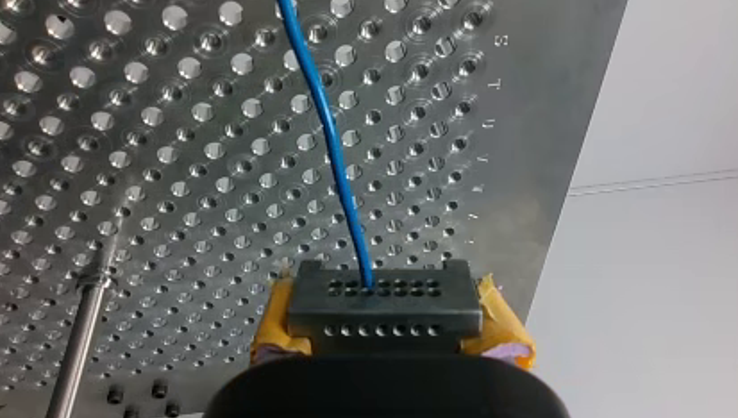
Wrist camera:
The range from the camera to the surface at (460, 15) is 0.21 m.
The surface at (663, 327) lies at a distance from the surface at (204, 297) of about 0.90 m.
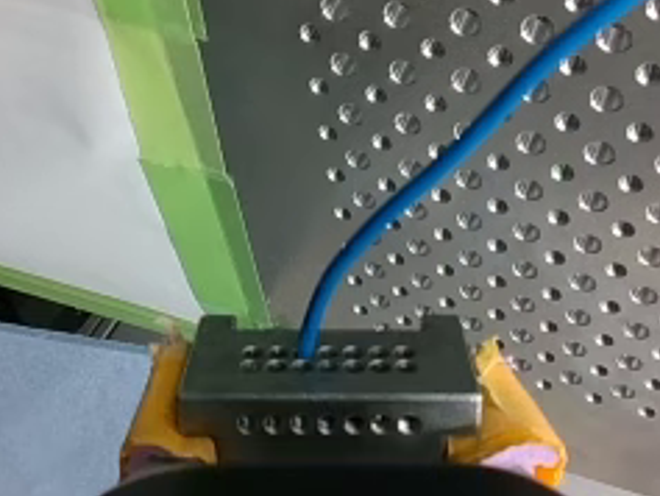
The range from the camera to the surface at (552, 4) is 0.23 m.
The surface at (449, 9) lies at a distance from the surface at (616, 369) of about 0.17 m.
